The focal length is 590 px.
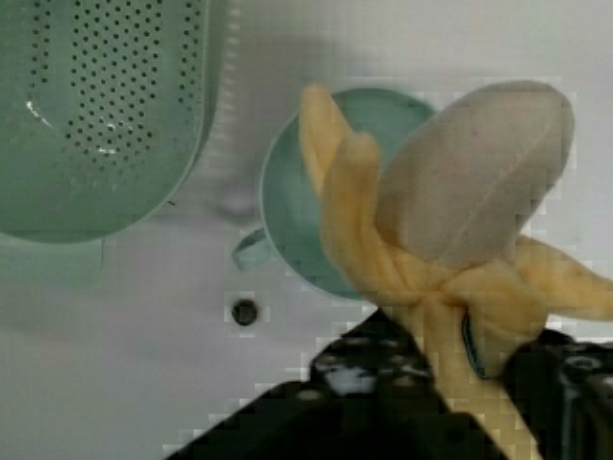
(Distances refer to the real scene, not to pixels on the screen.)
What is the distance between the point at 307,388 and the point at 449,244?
65mm

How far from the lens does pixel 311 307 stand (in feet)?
1.272

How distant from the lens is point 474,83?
0.411 metres

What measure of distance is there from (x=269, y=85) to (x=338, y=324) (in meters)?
0.172

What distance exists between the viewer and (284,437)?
0.094m

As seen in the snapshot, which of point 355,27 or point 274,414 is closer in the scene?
point 274,414

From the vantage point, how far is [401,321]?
146mm

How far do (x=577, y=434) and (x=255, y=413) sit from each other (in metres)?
0.067

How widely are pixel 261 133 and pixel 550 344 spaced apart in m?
0.300

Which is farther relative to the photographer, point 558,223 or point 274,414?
point 558,223

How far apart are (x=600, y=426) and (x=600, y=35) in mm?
386

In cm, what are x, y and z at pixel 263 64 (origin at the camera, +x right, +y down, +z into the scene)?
(-3.0, -11.6, 41.5)

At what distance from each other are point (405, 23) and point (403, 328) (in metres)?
0.329

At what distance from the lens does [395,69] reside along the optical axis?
414 mm

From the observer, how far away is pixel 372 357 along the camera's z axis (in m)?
0.123

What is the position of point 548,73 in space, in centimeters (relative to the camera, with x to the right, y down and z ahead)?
(17.2, -11.1, 41.1)

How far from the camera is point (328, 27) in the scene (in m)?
0.419

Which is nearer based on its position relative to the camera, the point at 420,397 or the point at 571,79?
the point at 420,397

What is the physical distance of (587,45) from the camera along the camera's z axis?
0.414 m

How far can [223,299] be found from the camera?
0.385m

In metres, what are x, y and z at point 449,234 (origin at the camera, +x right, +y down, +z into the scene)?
(0.038, 0.001, 0.155)
